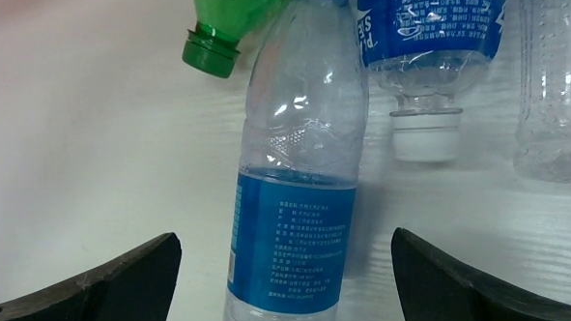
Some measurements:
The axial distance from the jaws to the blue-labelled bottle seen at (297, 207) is 1.1 inches.
